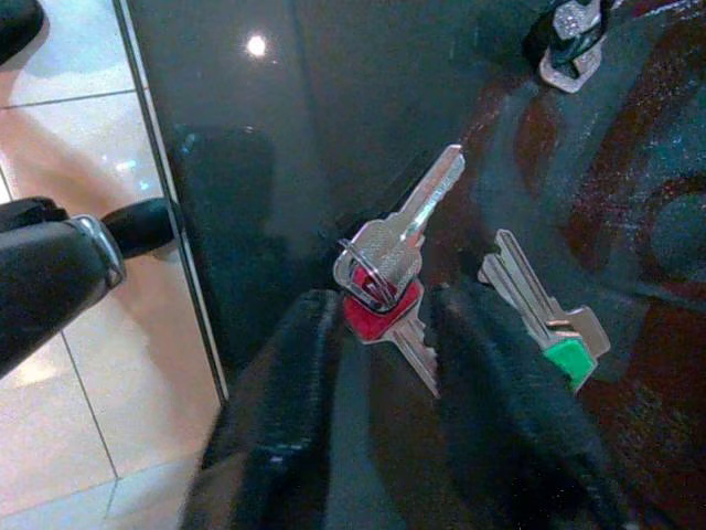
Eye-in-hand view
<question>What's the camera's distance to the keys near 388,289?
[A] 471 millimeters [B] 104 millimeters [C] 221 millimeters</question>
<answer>[B]</answer>
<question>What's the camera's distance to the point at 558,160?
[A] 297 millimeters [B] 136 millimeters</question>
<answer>[B]</answer>
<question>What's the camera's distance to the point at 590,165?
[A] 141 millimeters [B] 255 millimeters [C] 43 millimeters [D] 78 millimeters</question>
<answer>[A]</answer>
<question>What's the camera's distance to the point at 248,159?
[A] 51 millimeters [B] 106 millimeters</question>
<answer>[B]</answer>
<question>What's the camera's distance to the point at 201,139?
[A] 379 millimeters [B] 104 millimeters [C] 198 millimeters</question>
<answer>[B]</answer>
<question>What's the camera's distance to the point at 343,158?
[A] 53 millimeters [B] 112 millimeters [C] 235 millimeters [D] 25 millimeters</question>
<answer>[B]</answer>
